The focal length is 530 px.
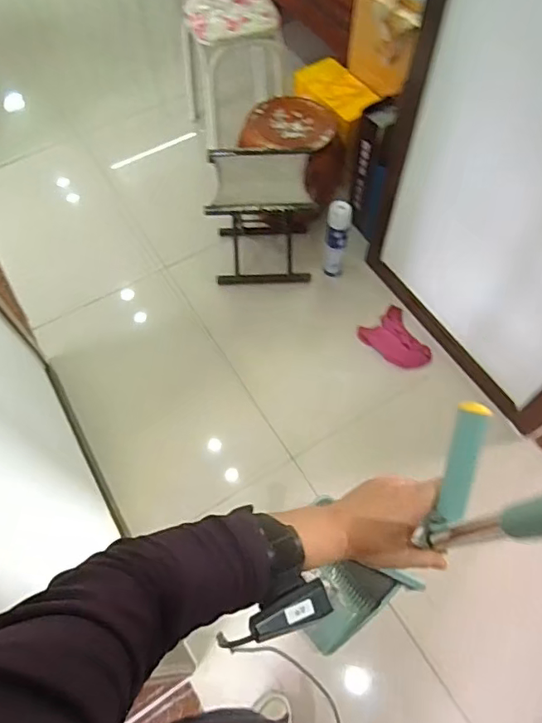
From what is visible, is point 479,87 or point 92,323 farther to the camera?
point 92,323

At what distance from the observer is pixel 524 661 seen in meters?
1.208

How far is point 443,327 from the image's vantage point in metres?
1.591

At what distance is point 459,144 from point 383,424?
0.830m

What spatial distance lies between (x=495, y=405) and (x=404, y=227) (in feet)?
1.860

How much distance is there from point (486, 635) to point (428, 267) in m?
0.967

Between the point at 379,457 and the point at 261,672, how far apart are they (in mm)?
712

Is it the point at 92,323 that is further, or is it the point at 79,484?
the point at 92,323

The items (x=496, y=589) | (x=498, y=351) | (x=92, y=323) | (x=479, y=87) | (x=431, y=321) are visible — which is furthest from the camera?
(x=92, y=323)

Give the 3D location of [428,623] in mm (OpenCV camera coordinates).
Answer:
(386, 641, 1292)

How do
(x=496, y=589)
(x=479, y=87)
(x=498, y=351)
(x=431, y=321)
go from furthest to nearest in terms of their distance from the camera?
(x=431, y=321), (x=498, y=351), (x=496, y=589), (x=479, y=87)

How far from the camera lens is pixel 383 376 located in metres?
1.649

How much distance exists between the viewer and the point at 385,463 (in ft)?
5.438

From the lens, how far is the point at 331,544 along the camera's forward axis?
1.527 feet

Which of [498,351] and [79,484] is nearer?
[79,484]

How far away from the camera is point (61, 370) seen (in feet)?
5.816

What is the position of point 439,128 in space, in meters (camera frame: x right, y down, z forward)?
(0.398, -0.550, 1.248)

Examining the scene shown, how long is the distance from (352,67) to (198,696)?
193.5cm

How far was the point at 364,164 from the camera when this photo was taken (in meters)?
1.629

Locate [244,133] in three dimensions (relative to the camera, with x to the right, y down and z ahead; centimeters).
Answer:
(-8.6, -72.8, 168.6)

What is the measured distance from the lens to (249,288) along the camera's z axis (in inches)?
70.47

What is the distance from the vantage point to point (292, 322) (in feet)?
6.128

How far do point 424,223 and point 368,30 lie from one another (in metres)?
0.722
